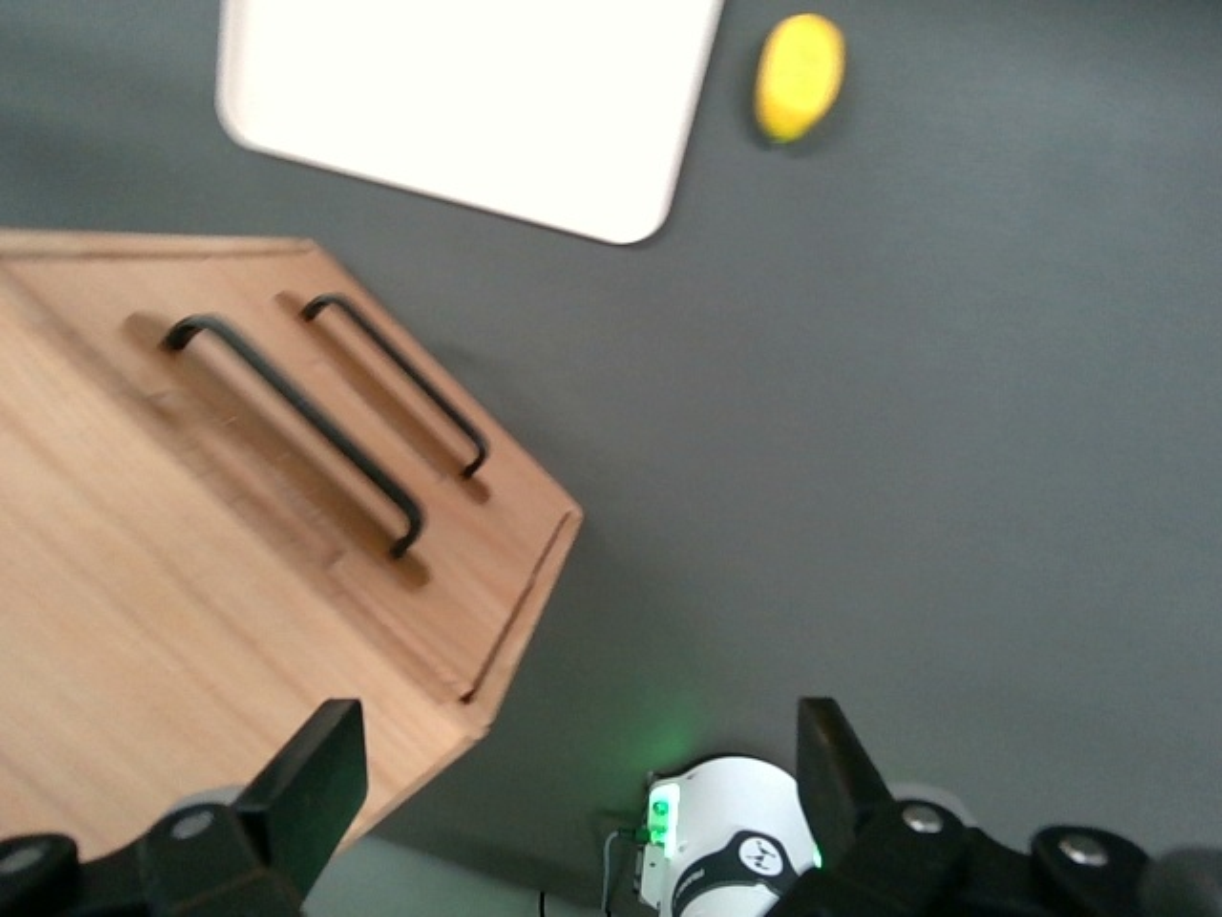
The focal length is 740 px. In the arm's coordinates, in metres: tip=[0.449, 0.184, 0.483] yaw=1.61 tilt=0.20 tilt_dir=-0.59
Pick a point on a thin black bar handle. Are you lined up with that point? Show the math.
Thin black bar handle: pixel (180, 335)
Going straight down, the gripper lands at: (678, 355)
Error right in the image ≈ -0.252 m
Error up in the image ≈ 0.052 m
Image right, in the arm's axes = (cos(yaw), sin(yaw)) = (cos(1.61), sin(1.61)) = (-0.039, 0.999)
Image up, in the arm's axes = (-sin(yaw), cos(yaw)) = (-0.999, -0.039)
Move = error right × image right + error up × image up = -0.252 × (-0.039, 0.999) + 0.052 × (-0.999, -0.039) = (-0.042, -0.254) m
Target = tip + move = (0.449, 0.184) + (-0.042, -0.254) = (0.407, -0.070) m
Distance to move = √((-0.042)² + (-0.254)²) = 0.257 m
Lined up (within 0.02 m)? 0.257 ≥ 0.02, so no
